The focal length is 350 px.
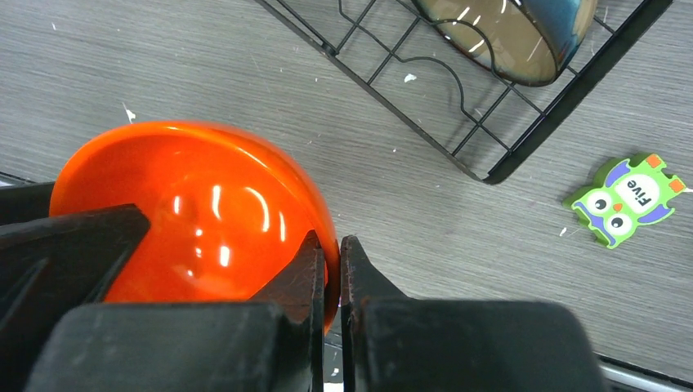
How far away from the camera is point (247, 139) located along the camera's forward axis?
113 millimetres

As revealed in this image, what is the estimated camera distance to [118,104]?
35.9 cm

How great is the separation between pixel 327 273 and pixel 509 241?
24.7 cm

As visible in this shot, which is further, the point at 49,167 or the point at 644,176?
the point at 49,167

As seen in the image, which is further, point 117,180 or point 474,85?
point 474,85

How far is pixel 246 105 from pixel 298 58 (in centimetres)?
6.6

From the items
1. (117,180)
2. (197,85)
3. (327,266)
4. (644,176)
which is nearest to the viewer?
(327,266)

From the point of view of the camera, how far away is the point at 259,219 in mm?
159

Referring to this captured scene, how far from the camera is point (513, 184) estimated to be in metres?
0.300

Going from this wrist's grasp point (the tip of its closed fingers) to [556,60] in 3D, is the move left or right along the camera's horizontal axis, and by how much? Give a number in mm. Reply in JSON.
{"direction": "right", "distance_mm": 118}

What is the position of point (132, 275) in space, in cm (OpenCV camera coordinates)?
(-9.4, 3.4, 15.7)

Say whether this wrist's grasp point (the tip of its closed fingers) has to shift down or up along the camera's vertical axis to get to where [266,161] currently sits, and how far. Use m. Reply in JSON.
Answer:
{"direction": "up", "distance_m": 0.030}

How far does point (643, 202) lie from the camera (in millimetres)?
268

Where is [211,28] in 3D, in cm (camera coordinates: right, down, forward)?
(-12.3, -16.2, 33.0)

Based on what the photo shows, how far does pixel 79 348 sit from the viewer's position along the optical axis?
0.031m

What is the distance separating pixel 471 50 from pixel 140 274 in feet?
0.890

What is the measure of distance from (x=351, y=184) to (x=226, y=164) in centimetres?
18.7

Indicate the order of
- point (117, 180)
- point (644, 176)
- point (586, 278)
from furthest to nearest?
point (586, 278), point (644, 176), point (117, 180)

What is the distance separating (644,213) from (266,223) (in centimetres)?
28.8

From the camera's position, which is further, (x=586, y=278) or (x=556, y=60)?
(x=586, y=278)

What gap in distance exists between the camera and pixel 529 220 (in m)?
0.302

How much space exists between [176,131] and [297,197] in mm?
43

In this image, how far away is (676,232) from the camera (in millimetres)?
283

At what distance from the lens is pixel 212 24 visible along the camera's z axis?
12.96 inches

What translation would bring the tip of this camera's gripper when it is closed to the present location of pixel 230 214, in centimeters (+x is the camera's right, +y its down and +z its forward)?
(-4.8, -1.2, 1.2)

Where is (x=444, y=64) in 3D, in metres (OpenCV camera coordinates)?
(0.081, -0.107, 0.278)

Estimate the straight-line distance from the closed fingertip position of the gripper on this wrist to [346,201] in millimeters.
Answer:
181
